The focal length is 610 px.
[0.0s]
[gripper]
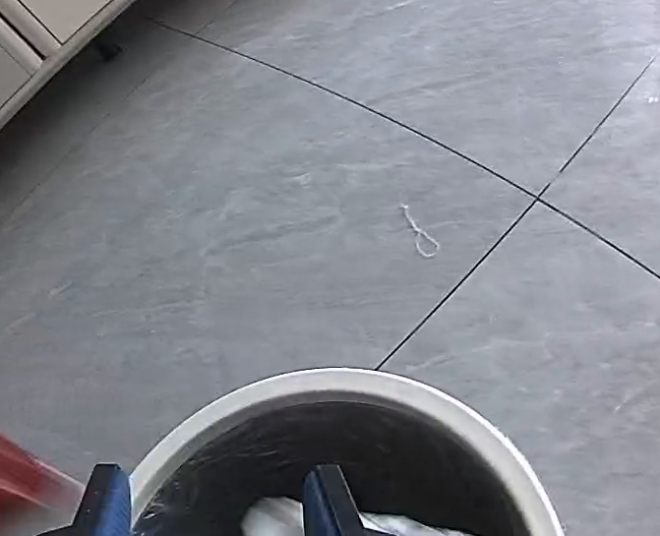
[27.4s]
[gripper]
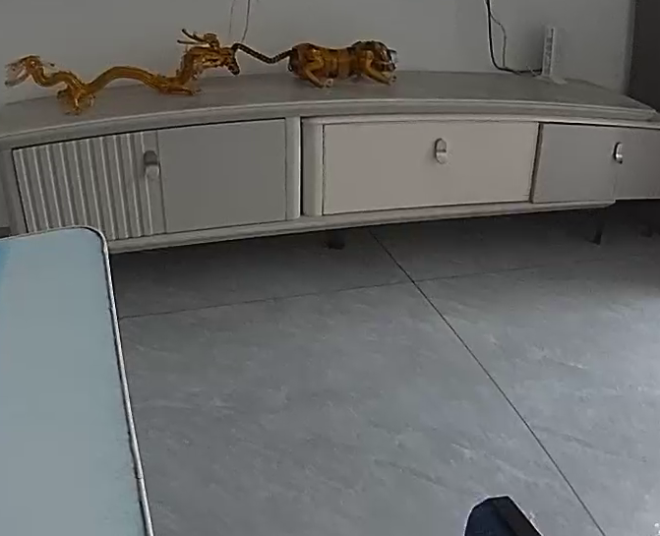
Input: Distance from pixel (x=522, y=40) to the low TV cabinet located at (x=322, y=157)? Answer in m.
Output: roughly 0.796 m
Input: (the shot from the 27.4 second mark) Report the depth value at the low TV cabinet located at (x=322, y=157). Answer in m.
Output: roughly 1.280 m
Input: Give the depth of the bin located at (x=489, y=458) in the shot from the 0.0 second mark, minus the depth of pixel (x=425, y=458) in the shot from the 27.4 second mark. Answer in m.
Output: -0.659 m
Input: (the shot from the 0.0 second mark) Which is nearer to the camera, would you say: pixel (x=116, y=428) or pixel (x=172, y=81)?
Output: pixel (x=116, y=428)
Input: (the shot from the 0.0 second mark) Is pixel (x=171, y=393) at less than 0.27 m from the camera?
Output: no
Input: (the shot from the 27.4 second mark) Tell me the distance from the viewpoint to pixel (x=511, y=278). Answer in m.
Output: roughly 1.438 m
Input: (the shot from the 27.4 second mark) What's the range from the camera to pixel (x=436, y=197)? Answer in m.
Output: roughly 1.410 m
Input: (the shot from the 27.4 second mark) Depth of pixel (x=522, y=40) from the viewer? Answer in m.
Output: roughly 1.610 m
